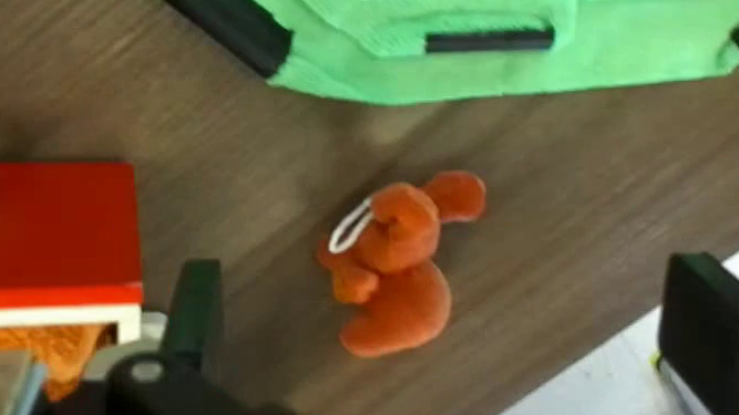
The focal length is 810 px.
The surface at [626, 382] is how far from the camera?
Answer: 134.5 cm.
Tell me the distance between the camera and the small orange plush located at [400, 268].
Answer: 31.2 cm.
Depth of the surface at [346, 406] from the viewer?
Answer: 38.4 cm.
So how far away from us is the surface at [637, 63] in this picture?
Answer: 32.5 cm.
